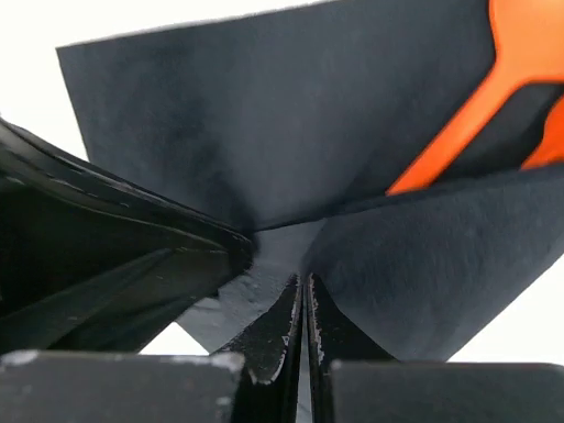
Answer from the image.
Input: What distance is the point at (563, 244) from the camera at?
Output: 11.1 centimetres
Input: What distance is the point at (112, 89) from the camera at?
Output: 15.9 centimetres
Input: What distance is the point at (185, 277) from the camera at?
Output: 13.9 centimetres
